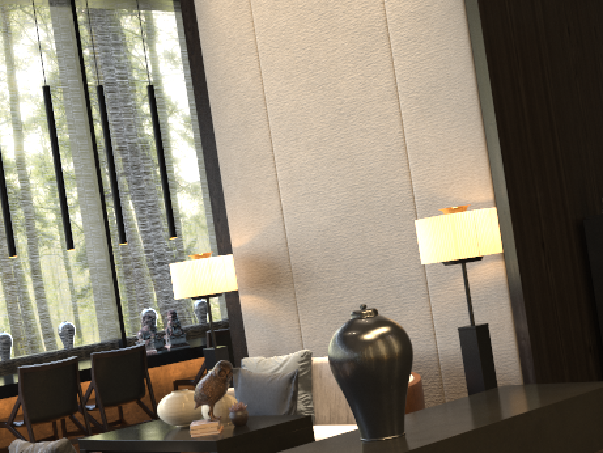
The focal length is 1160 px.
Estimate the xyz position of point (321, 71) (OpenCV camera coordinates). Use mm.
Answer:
(102, -838, 6339)

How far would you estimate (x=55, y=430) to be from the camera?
7951mm

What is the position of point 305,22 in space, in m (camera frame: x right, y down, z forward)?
(0.02, -1.11, 6.39)

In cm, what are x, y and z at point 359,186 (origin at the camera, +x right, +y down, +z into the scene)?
(30, -21, 622)

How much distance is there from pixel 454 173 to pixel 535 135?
0.43 meters

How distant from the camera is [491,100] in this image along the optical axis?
219 inches

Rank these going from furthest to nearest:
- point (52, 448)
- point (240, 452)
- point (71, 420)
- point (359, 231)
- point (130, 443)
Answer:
point (71, 420) → point (359, 231) → point (130, 443) → point (240, 452) → point (52, 448)

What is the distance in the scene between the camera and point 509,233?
18.2ft

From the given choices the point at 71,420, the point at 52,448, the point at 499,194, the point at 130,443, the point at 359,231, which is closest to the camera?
the point at 52,448

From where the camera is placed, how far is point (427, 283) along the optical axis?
5.95m

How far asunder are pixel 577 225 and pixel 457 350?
87 cm

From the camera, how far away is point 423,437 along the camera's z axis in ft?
13.5

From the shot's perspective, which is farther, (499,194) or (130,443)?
(499,194)

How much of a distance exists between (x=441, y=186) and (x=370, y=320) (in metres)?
1.77

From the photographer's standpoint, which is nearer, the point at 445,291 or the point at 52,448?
the point at 52,448

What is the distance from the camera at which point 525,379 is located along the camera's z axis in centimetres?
558

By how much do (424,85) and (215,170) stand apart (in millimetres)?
1656

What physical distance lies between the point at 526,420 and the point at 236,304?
114 inches

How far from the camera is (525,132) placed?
18.7ft

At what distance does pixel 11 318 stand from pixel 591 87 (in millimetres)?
5452

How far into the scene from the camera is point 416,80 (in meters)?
5.89

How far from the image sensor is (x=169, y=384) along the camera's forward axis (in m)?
9.13

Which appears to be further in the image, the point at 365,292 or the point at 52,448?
the point at 365,292
